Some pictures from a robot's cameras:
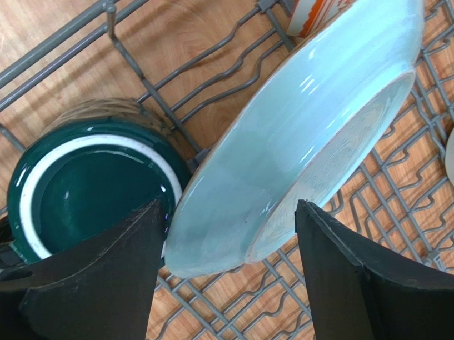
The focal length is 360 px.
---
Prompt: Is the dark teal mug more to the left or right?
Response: left

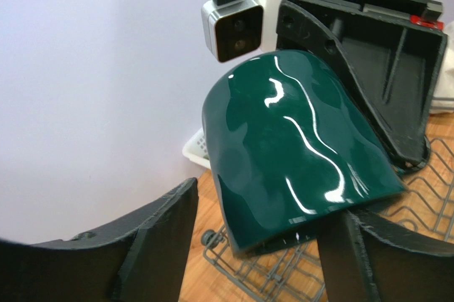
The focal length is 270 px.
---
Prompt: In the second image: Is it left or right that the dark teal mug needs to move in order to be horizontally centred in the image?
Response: left

